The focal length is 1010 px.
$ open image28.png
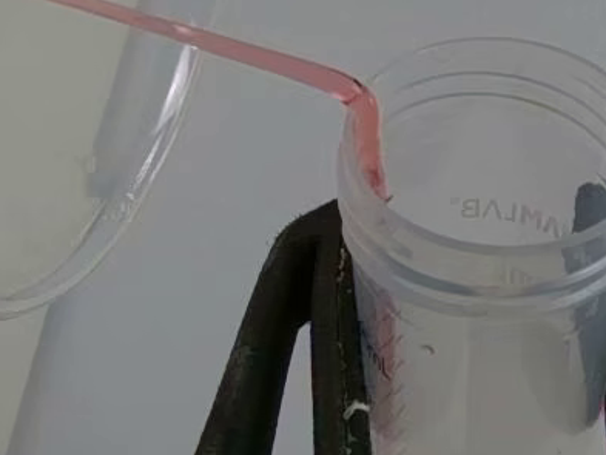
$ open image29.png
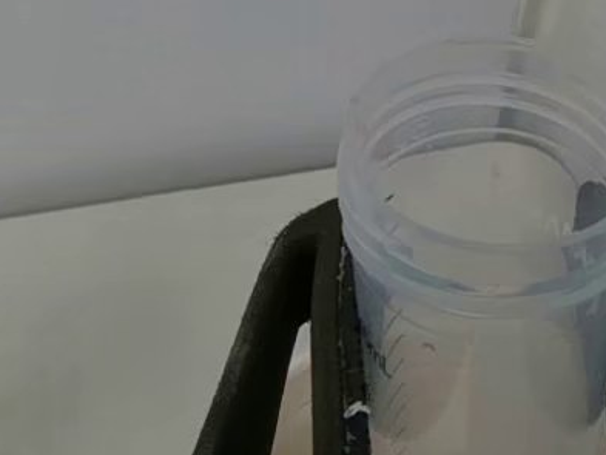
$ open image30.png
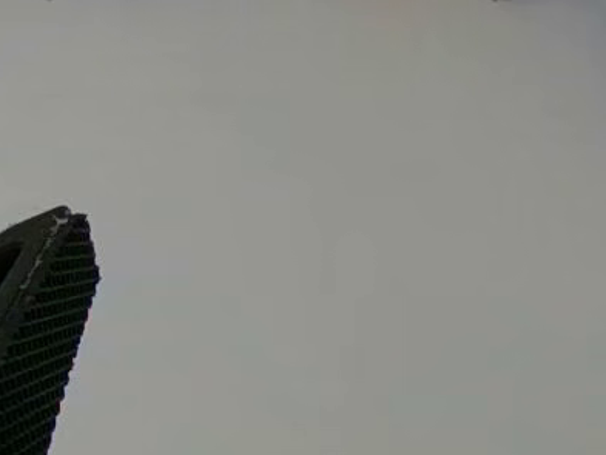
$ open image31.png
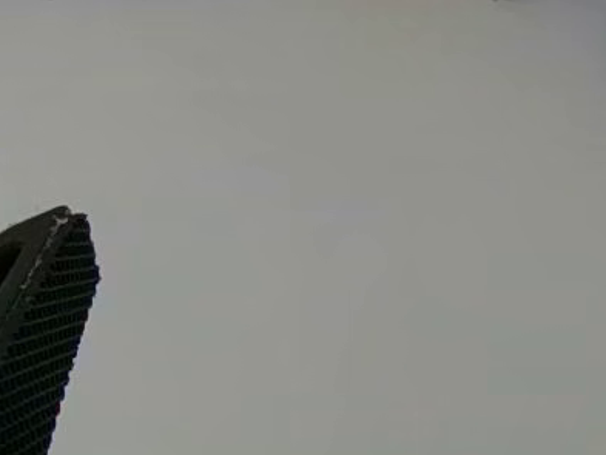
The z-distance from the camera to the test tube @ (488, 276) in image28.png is 13.6 cm.
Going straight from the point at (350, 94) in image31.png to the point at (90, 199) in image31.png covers 12.4 cm.
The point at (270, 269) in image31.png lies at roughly 34.3 cm from the camera.
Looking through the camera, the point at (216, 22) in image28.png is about 38.6 cm away.
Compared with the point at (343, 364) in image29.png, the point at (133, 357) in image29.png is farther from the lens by 17.7 cm.
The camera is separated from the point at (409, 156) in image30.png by 39.9 cm.
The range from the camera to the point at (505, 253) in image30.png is 34.5 cm.
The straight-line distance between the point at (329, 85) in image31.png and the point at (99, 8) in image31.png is 14.2 cm.
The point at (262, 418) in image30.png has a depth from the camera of 28.8 cm.
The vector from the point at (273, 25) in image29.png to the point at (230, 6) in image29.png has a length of 1.5 cm.
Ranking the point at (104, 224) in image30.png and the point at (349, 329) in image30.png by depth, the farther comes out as the point at (104, 224) in image30.png.
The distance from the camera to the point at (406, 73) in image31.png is 45.4 cm.
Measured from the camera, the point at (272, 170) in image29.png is 33.9 cm away.
